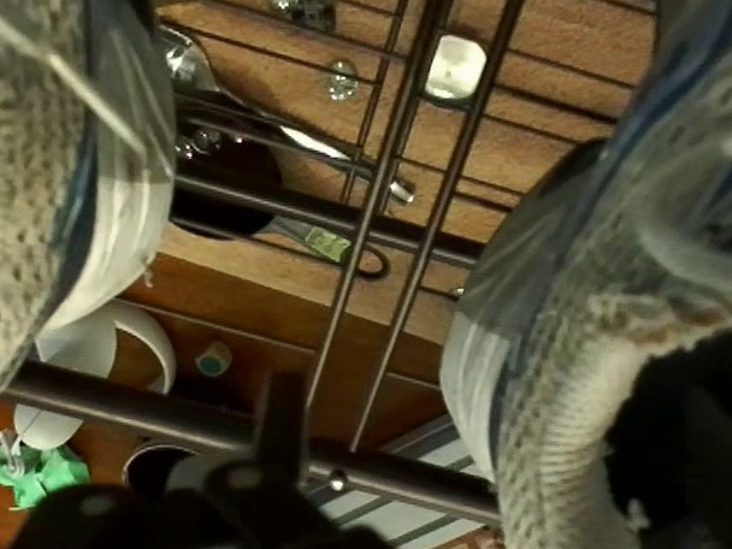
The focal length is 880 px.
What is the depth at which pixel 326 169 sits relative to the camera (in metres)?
0.540

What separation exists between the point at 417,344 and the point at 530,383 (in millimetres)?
460

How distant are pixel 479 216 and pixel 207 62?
188mm

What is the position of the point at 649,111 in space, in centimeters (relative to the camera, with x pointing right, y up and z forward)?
(4.6, 2.7, 14.9)

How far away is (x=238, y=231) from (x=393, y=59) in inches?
5.47

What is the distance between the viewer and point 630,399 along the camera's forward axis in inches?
6.82

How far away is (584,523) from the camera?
0.541 ft

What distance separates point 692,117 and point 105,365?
20.24 inches

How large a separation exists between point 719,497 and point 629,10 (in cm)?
39.0

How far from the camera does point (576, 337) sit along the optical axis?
0.150 m

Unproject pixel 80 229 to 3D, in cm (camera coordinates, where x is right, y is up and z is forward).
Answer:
(-5.7, 0.9, 17.4)

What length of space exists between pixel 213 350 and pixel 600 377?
1.621 feet

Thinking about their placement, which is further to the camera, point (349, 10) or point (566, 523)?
point (349, 10)

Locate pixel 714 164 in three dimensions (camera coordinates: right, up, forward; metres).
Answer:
(0.049, 0.016, 0.129)

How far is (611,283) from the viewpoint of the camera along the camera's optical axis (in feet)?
0.458

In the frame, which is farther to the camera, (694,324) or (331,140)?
(331,140)

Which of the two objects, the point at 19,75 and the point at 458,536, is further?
the point at 458,536

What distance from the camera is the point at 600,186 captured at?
0.155 m

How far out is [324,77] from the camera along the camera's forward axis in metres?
0.516

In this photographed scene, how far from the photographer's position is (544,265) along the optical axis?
0.659 ft

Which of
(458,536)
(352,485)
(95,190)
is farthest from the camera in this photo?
(458,536)

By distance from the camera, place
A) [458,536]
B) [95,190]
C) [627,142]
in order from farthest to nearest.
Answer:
[458,536] → [95,190] → [627,142]

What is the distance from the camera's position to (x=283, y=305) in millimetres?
606
